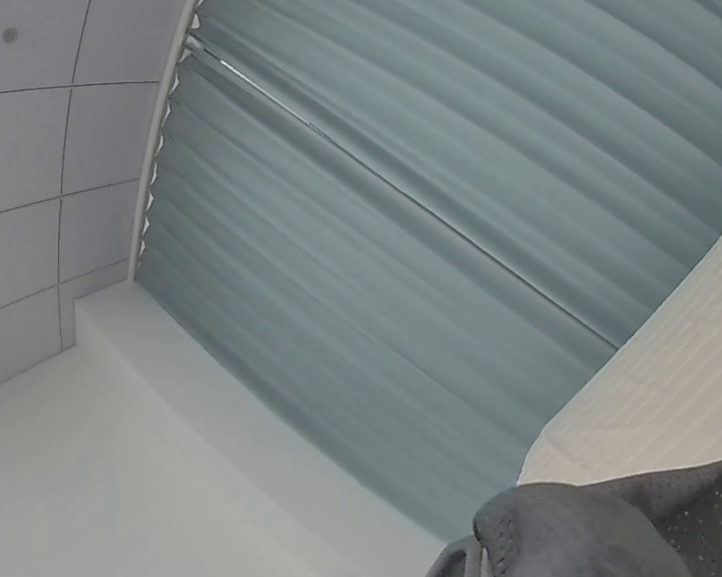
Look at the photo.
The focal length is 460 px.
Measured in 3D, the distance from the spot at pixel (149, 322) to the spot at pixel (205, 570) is 5 ft.
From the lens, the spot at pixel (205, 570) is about 8 ft away.
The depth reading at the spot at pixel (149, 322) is 10 ft.
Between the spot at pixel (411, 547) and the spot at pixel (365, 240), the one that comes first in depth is the spot at pixel (365, 240).
